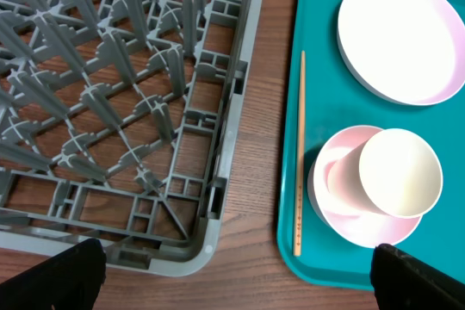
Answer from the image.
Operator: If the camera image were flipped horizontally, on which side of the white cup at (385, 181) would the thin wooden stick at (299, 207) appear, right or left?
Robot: right
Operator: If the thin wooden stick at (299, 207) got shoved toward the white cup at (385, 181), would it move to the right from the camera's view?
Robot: yes
